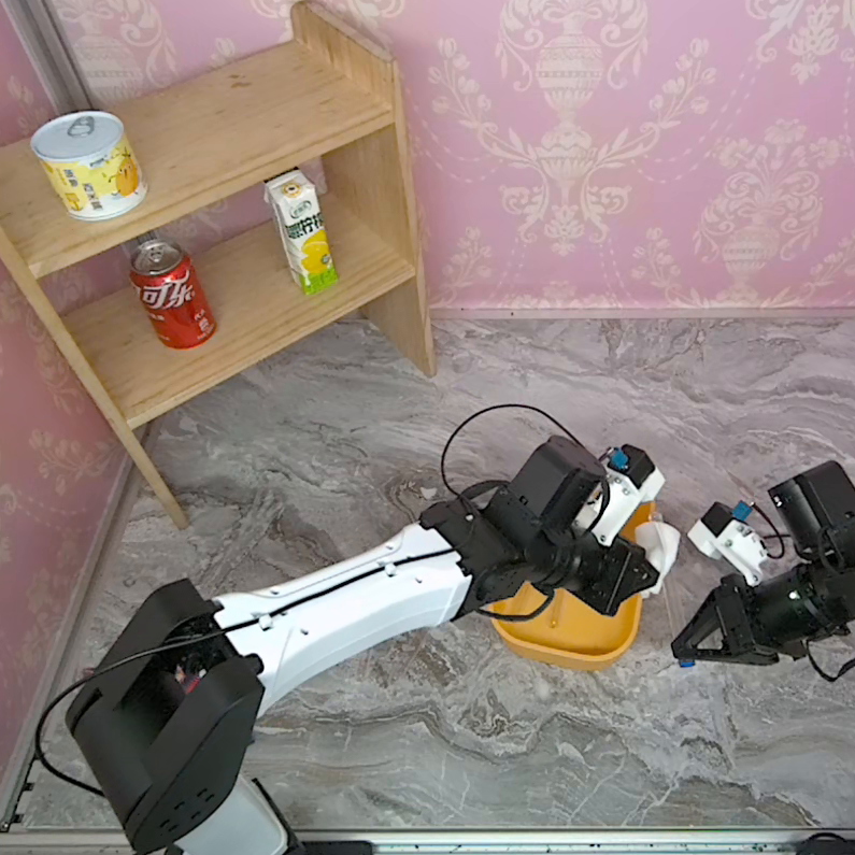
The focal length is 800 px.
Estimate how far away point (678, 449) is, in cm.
107.2
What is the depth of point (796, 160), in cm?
105.2
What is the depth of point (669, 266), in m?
1.196
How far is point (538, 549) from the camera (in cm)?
67.3
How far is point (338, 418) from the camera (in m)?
1.112
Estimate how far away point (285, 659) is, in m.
0.466
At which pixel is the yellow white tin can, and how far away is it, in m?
(91, 161), 0.673 m
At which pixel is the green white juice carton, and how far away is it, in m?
(294, 200), 0.865 m
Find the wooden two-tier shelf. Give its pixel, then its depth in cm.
(50, 187), 69.6 cm
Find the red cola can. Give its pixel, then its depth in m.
(180, 307), 0.847 m
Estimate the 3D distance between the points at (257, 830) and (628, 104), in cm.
85.6
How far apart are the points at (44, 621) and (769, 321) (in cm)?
105.4
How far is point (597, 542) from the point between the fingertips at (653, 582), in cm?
11.2
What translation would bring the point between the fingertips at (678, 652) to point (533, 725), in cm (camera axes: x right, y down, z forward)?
-13.6, 10.8, 9.0
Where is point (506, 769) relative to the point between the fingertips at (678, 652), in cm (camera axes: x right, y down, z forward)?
-16.5, 14.1, 6.2
